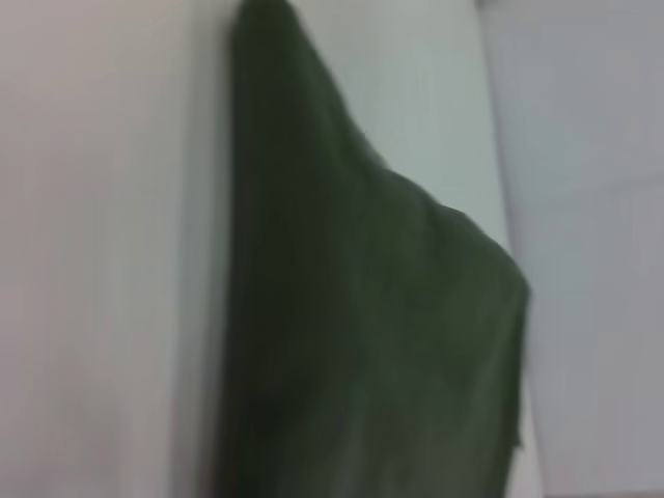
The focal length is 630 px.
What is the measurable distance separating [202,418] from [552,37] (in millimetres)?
954

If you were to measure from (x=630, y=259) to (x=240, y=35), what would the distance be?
69.4cm

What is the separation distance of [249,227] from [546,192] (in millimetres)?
750

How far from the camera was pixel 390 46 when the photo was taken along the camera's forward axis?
0.534 metres

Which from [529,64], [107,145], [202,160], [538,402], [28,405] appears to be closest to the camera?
[28,405]

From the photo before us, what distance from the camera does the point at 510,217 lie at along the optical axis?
0.929 meters

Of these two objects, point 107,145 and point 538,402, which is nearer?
point 107,145

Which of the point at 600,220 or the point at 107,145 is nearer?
the point at 107,145

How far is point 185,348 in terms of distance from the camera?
8.49 inches

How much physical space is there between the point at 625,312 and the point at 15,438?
0.794 metres

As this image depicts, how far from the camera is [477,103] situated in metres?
0.884

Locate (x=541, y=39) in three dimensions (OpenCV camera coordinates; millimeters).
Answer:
(338, -335, 1000)

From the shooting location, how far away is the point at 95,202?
19.3 cm

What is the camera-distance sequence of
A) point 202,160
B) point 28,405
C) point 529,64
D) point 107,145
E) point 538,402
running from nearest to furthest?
point 28,405, point 107,145, point 202,160, point 538,402, point 529,64

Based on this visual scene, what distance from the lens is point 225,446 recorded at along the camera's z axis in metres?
0.223

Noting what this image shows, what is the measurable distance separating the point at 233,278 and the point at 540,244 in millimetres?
728

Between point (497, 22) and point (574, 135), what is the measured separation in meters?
0.256

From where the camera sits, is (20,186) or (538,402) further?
(538,402)

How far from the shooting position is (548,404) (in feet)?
2.652

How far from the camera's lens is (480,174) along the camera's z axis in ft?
2.634

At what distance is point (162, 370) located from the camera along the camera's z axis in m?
0.203

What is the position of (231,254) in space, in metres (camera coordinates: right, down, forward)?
(-0.037, 0.001, 0.253)

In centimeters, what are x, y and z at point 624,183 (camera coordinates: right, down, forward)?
(40.5, -9.5, 86.5)
